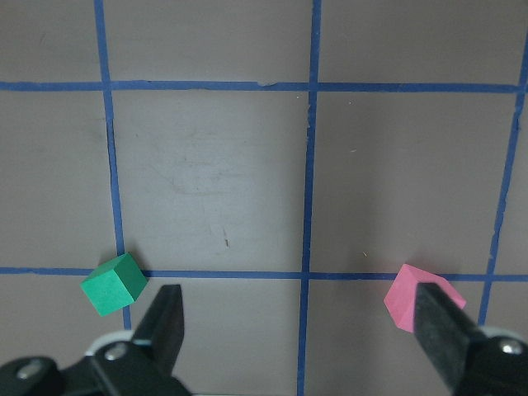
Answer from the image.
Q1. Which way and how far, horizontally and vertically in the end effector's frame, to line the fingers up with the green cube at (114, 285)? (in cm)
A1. left: 20.1, then down: 12.4

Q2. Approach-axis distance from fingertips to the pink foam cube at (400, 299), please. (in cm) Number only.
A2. 28.9

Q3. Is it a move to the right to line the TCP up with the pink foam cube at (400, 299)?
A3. yep

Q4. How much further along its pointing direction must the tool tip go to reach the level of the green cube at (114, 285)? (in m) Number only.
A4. 0.270

